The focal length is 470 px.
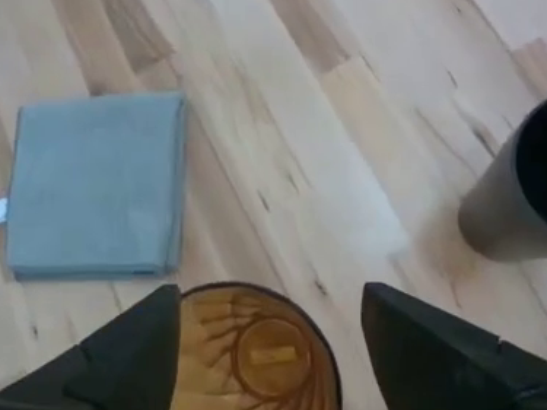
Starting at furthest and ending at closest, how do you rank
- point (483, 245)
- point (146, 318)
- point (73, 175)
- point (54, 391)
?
point (73, 175), point (483, 245), point (146, 318), point (54, 391)

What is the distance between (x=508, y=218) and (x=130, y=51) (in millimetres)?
328

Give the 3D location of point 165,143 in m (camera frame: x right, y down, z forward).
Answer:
(-0.086, -0.048, 0.370)

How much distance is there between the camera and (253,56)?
0.398 m

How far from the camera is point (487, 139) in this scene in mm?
360

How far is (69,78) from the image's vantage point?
0.416 m

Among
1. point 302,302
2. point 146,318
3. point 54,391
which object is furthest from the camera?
point 302,302

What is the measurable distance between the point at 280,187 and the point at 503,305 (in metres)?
0.176

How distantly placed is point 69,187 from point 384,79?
0.877 feet

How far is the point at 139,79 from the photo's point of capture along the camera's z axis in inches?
15.99

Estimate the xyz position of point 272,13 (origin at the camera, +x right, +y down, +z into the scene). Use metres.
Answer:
(-0.002, -0.161, 0.404)

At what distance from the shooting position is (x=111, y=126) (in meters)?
0.381

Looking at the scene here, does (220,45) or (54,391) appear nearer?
(54,391)

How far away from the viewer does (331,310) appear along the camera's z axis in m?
0.347

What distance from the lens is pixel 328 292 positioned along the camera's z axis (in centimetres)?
35.0

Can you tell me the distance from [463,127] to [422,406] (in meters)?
0.317

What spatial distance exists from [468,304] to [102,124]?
311 millimetres

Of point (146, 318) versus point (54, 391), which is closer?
point (54, 391)

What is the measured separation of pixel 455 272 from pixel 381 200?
0.071 meters

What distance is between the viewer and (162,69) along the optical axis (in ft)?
1.330

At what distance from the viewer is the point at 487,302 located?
0.336 m

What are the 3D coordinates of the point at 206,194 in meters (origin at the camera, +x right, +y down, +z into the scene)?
(-0.055, -0.008, 0.377)

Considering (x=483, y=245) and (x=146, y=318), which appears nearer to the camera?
(x=146, y=318)
